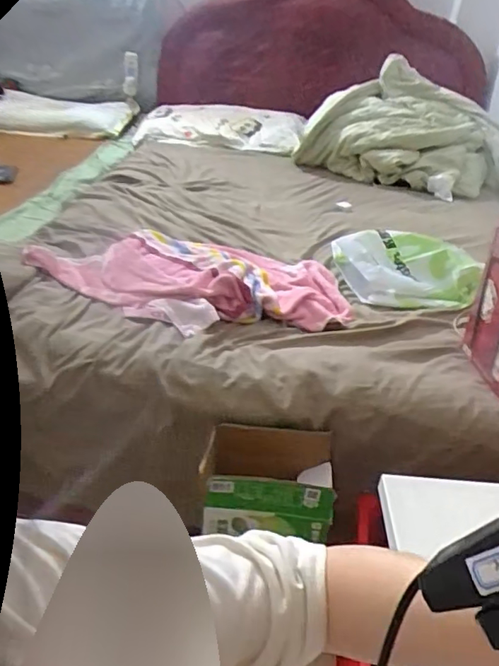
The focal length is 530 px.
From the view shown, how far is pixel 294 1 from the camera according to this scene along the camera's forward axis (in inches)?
85.29

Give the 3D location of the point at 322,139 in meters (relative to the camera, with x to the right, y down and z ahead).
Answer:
(0.268, -0.709, 1.934)

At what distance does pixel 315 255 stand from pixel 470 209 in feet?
2.058

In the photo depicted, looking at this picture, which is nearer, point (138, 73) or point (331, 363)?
point (331, 363)

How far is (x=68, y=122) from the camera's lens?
2.188 m

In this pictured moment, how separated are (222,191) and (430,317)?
0.883m

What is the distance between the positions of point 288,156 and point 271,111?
42.3cm

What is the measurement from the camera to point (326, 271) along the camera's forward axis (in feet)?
3.819

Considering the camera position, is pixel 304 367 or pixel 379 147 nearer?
pixel 304 367

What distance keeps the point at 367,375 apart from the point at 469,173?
114.1cm

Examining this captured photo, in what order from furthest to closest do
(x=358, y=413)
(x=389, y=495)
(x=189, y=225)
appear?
(x=189, y=225) > (x=358, y=413) > (x=389, y=495)

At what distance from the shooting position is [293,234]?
1.460 m

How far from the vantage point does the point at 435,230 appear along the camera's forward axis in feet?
4.990

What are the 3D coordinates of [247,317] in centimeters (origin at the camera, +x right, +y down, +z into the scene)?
(-0.3, -3.0, 102.7)

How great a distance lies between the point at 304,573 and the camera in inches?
13.39

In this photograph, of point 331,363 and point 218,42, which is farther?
point 218,42

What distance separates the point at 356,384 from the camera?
32.85 inches

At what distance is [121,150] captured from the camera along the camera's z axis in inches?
81.68

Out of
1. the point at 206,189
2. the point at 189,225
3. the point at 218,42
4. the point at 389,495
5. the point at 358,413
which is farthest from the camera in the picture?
the point at 218,42

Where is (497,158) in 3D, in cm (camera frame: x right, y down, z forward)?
(87.4, -61.3, 185.5)

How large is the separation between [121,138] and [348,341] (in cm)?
160.1

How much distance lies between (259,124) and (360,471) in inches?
67.64

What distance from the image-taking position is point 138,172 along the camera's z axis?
1.784m
